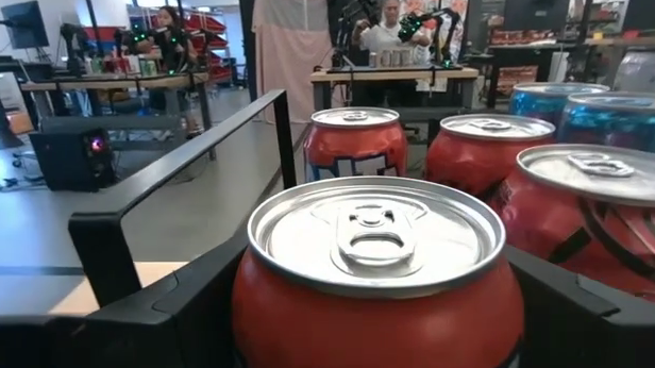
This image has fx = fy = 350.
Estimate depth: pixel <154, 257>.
around 1880mm
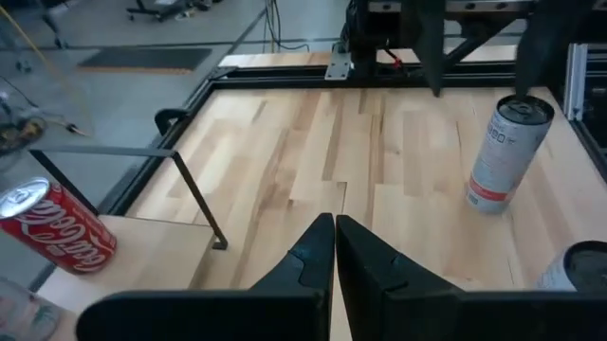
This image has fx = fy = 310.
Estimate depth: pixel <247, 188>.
around 516mm
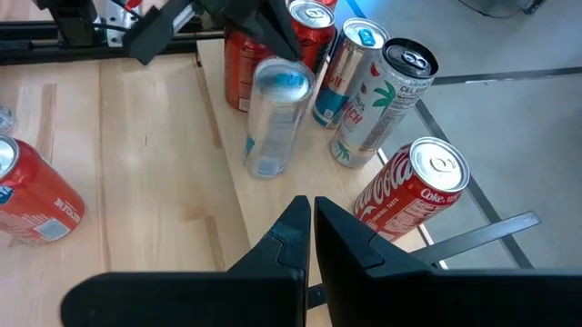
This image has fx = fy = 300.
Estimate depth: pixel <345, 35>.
around 304mm
